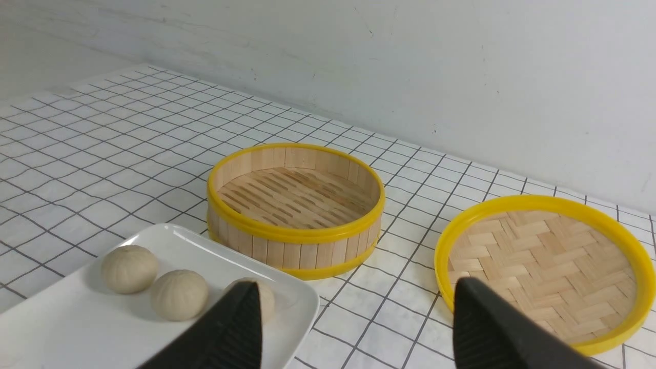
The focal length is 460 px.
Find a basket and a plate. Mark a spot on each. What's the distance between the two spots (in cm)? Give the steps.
Basket: at (297, 195), depth ≈ 62.4 cm
Plate: at (78, 327), depth ≈ 42.9 cm
Gap in the image plane ≈ 21.9 cm
Depth gap = 62.4 - 42.9 = 19.5 cm
Straight-line distance = √(gap in the image plane² + depth gap²) = √(21.9² + 19.5²) = 29.3 cm
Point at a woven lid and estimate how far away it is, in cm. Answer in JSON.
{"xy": [545, 260], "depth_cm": 53.5}
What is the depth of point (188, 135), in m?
0.799
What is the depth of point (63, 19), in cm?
121.6
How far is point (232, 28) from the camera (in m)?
0.962
